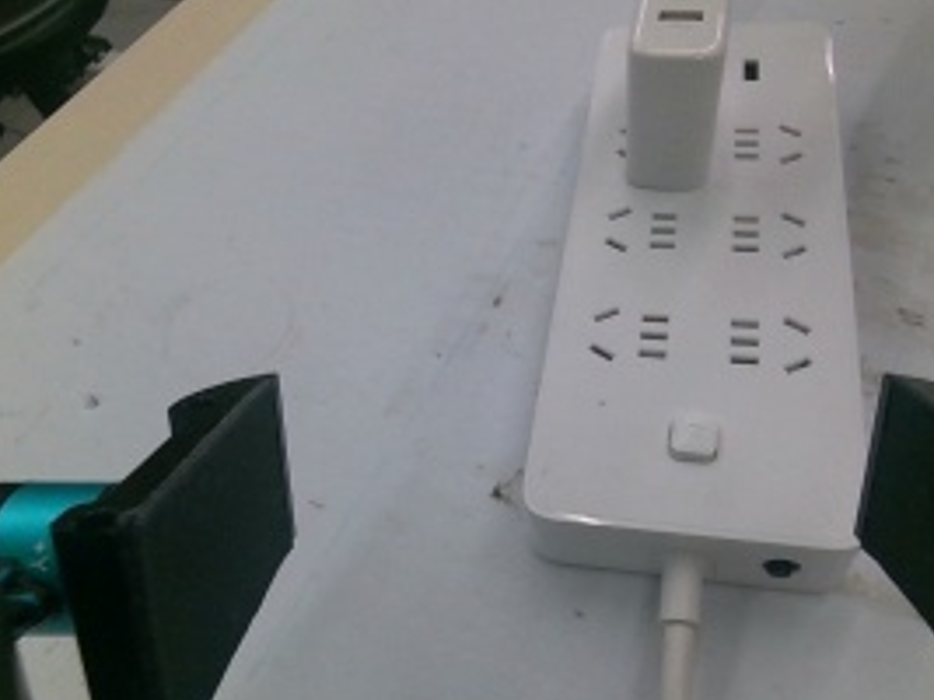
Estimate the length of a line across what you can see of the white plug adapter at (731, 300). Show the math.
Actual span ≈ 8.5 cm
Edge pixels: (560, 282), (852, 313)
Span in the image = √((852 − 560)² + (313 − 282)²) = 294 px
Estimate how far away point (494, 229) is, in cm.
29.1
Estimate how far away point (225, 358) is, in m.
0.275
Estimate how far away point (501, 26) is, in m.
0.364
